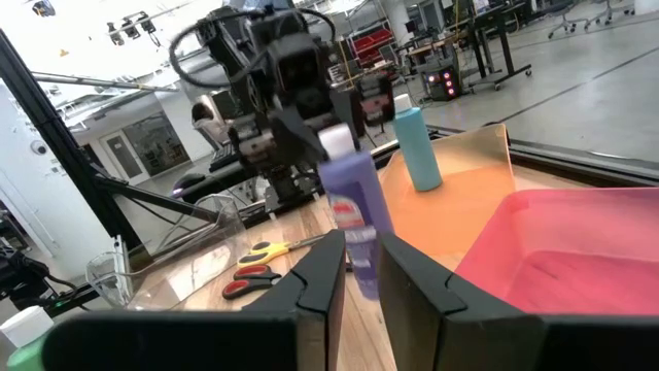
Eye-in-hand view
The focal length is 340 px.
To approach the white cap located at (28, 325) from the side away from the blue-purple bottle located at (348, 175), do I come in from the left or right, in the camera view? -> Left.
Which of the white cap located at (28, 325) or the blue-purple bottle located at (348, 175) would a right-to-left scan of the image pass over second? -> The white cap.
